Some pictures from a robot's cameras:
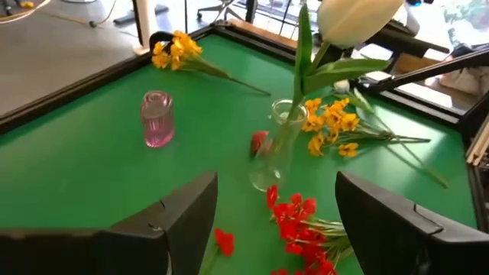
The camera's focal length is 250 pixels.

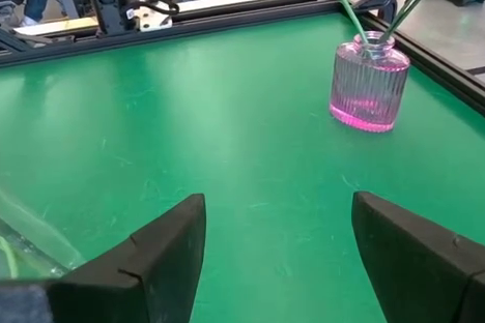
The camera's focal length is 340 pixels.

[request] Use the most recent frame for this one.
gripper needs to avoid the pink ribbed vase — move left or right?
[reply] left
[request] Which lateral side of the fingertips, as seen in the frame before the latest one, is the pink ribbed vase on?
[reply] left
